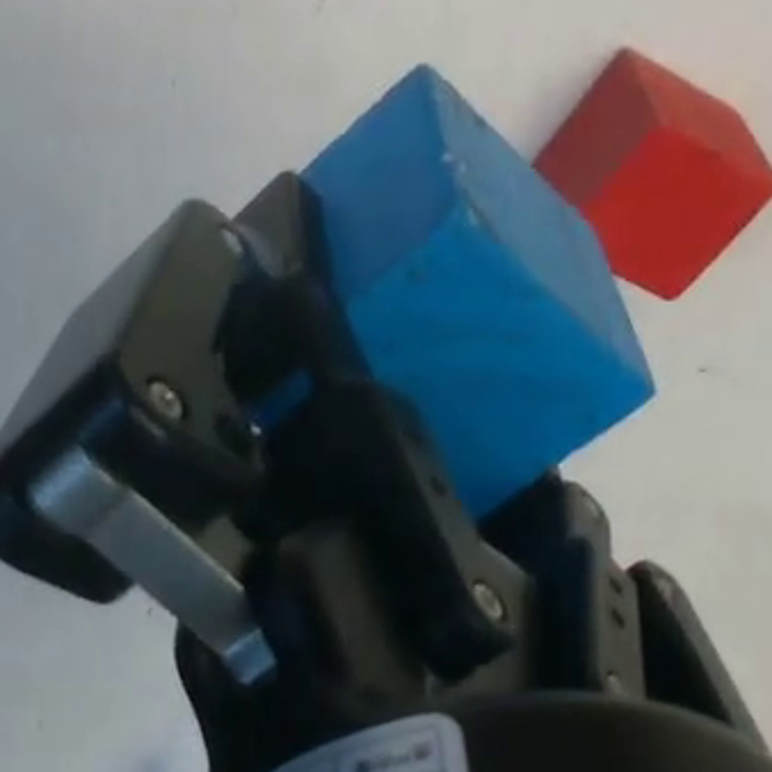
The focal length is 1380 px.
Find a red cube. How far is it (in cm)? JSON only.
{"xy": [658, 167], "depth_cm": 42.1}
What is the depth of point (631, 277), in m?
0.448
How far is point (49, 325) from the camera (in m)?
0.524
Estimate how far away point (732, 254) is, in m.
0.500
